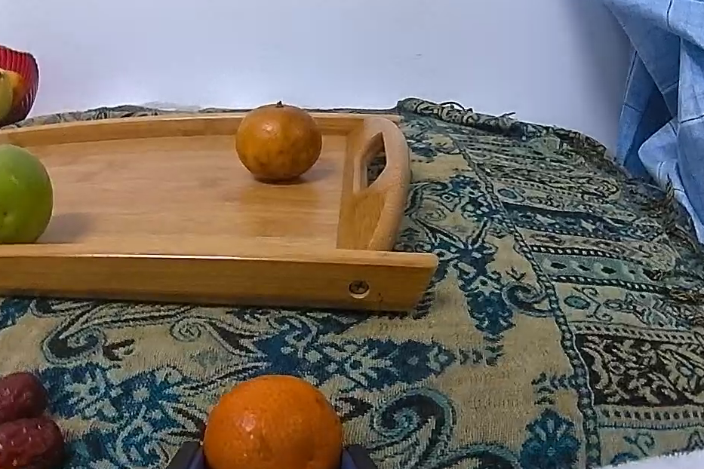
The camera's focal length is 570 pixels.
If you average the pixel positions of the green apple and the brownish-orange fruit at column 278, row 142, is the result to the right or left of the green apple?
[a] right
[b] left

[a] right

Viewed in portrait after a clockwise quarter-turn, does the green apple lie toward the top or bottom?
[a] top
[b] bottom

[a] top

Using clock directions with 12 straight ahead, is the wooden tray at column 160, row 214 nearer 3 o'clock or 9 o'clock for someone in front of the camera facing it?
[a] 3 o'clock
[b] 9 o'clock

[a] 3 o'clock

